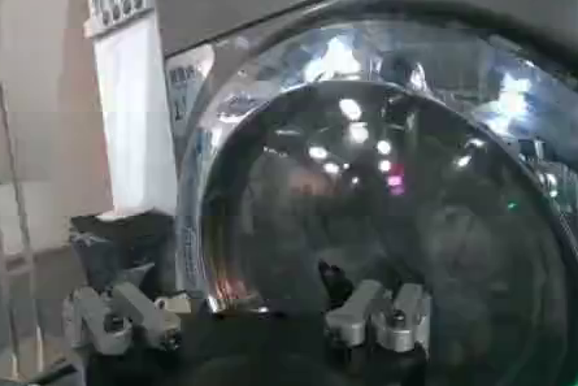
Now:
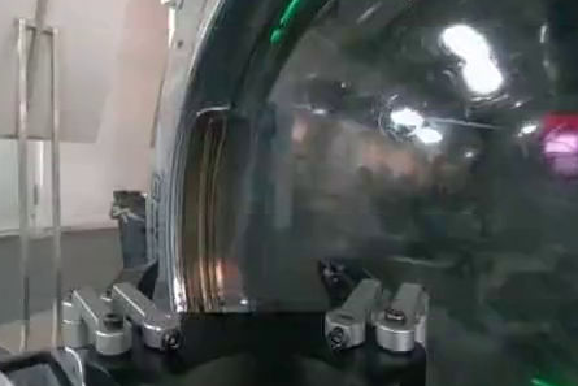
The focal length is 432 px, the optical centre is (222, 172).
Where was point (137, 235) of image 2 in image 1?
[107, 255]
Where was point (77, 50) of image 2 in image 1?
[25, 98]
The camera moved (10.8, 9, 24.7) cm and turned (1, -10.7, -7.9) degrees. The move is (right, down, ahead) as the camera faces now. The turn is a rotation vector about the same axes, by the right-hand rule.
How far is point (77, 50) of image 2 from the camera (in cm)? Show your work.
Match in image 1: (25, 98)
Lens distortion: small
Corrected for the turn = (25, 98) rotated by (-1, 10.7, 7.9) degrees = (126, 91)
Disparity in x = 126 - 77 = 49 px
Pixels from centre = 126 - 222 = -96 px
Depth = (focal length * move right - pixels from centre * move ahead) / disparity = (432 * 10.8 - (-96) * 24.7) / 49 = (4665.6 - (-2371.2)) / 49 = 7036.8 / 49 = 143.6 cm
